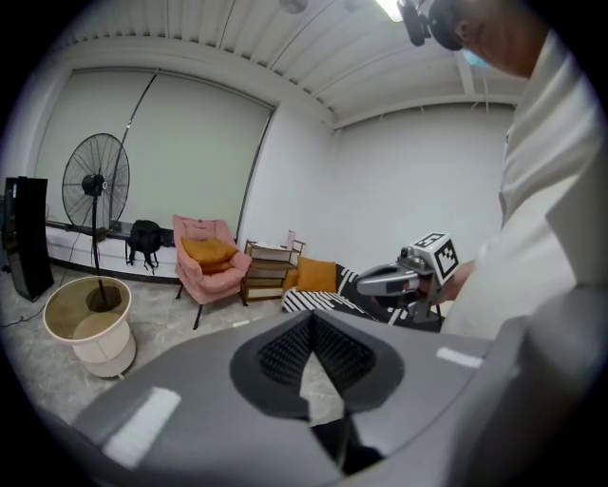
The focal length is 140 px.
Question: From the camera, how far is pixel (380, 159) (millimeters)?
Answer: approx. 1488 mm

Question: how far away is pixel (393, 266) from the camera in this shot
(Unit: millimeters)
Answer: approx. 258 mm

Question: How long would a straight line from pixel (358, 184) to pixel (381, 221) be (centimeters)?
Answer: approx. 60.6 cm

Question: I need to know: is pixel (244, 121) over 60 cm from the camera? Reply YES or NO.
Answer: YES

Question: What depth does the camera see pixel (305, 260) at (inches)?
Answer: approx. 61.1 in

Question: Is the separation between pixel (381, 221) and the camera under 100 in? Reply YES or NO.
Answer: YES

